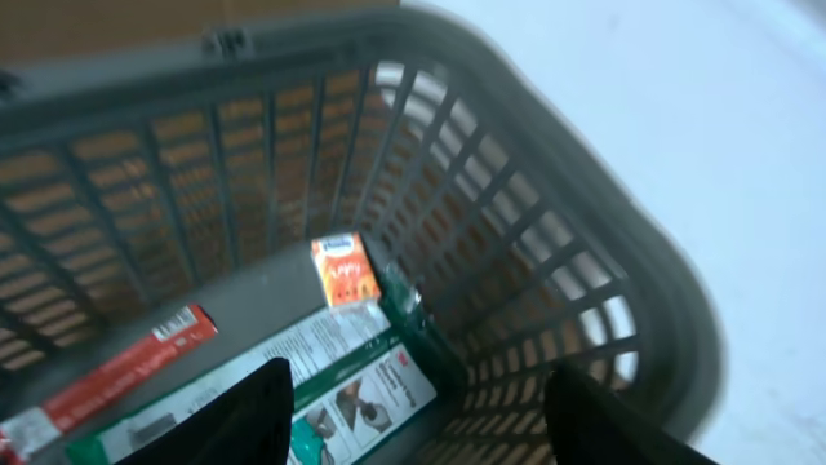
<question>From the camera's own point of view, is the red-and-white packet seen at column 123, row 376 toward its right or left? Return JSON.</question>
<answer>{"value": "left"}</answer>
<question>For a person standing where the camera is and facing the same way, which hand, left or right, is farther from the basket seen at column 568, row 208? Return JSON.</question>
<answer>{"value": "left"}</answer>
